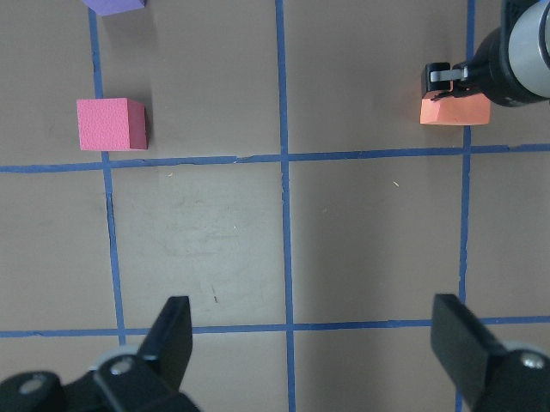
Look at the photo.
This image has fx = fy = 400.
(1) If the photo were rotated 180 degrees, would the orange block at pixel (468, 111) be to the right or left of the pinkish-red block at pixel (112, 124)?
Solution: left
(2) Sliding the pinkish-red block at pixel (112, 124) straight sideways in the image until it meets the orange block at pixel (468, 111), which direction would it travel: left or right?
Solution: right
